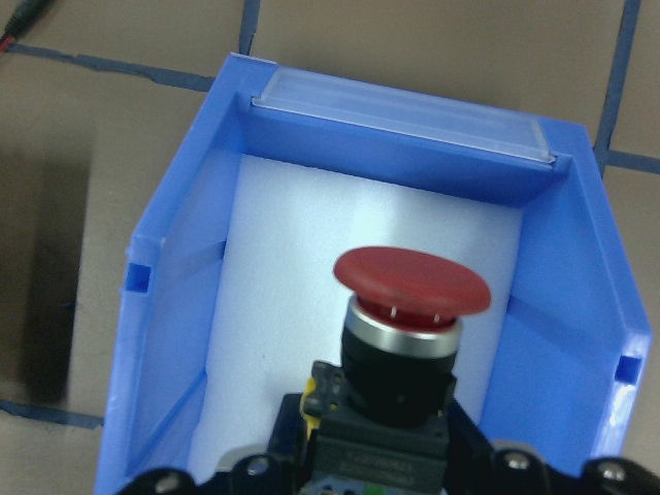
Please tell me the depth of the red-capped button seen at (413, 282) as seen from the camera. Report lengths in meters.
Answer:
The depth of the red-capped button seen at (413, 282) is 0.124 meters.
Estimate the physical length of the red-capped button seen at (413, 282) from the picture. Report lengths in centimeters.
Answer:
Physically, the red-capped button seen at (413, 282) is about 4.3 centimeters in length.
